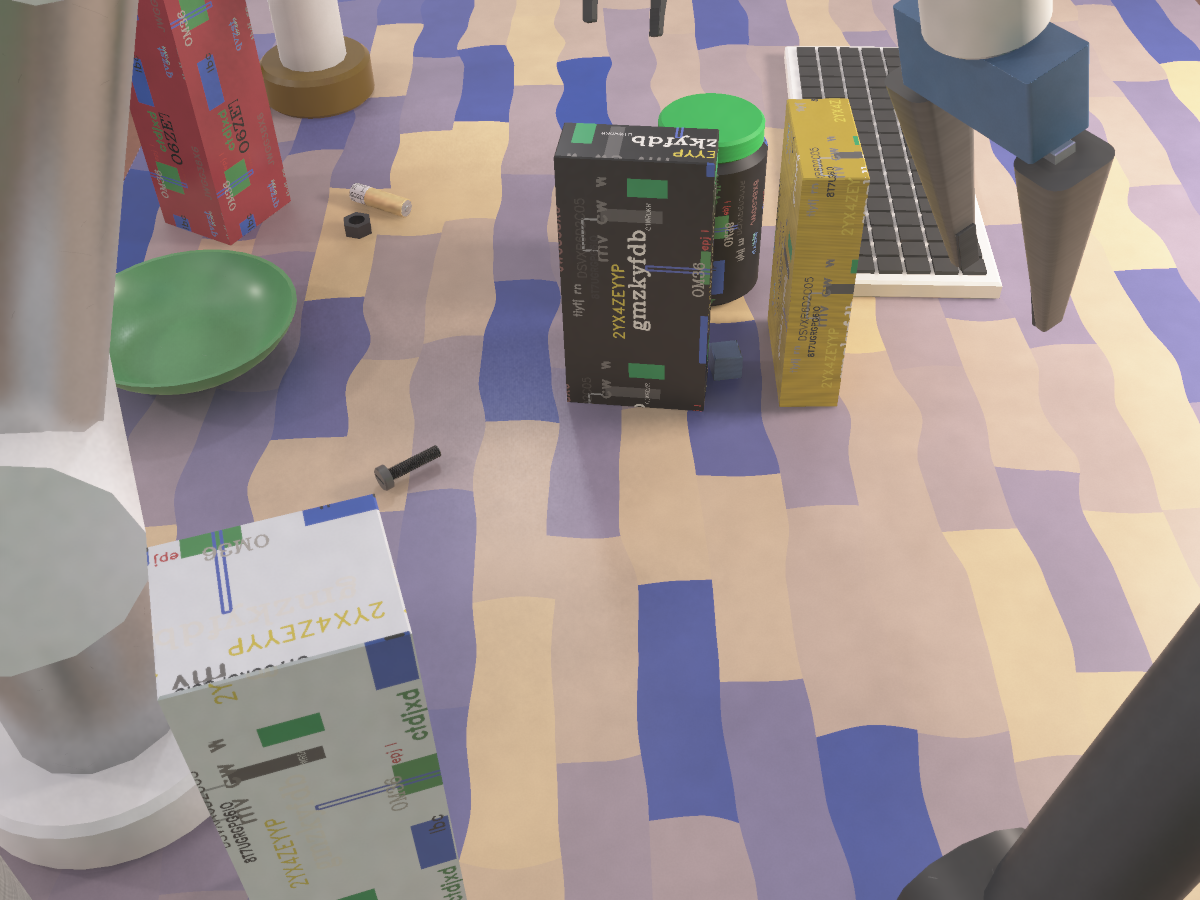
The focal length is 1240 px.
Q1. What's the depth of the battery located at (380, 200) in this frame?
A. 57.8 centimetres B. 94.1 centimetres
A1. B

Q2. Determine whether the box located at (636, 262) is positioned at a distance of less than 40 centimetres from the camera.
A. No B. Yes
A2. A

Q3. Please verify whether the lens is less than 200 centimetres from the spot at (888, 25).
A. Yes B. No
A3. A

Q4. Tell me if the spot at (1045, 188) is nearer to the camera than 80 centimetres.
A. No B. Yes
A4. B

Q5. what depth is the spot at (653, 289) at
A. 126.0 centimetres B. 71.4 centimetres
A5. B

